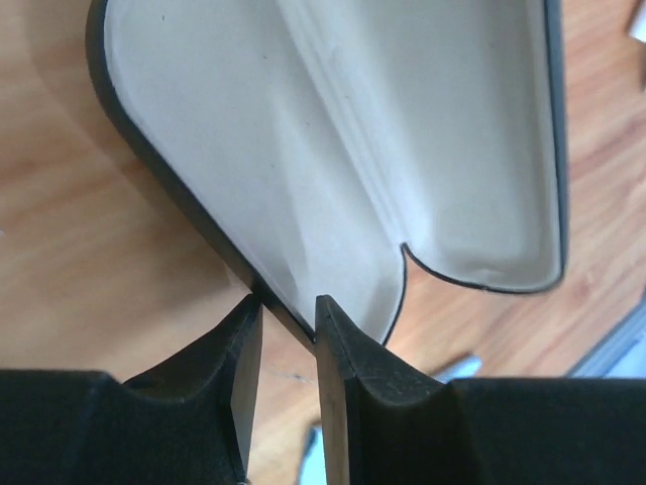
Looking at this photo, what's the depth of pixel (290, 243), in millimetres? Around 155 mm.
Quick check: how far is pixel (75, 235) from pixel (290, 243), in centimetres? I get 6.9 cm.
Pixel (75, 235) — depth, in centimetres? Its depth is about 11.6 cm.
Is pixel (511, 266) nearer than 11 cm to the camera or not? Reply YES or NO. NO
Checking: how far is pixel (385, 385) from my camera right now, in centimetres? 7.4 cm from the camera.
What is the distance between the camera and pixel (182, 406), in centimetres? Estimated at 4.4 cm.
